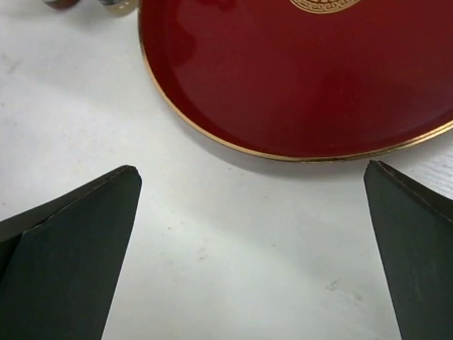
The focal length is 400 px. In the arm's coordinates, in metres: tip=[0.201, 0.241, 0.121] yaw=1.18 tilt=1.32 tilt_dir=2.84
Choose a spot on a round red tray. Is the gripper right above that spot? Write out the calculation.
Round red tray: at (330, 17)
Spot straight below the gripper: (316, 220)
Offset right in the picture ~ 0.021 m
Offset up in the picture ~ 0.140 m
Picture right, in the arm's axes = (cos(yaw), sin(yaw)) = (cos(1.18), sin(1.18)) = (0.381, 0.925)
Picture up, in the arm's axes = (-sin(yaw), cos(yaw)) = (-0.925, 0.381)
Move = offset right * picture right + offset up * picture up = 0.021 * (0.381, 0.925) + 0.140 * (-0.925, 0.381) = (-0.121, 0.073) m
New position = tip + move = (0.201, 0.241) + (-0.121, 0.073) = (0.080, 0.314) m
Distance to move = sqrt((-0.121)**2 + 0.073**2) = 0.141 m
Lined up (within 0.02 m)? 0.141 >= 0.02, so no
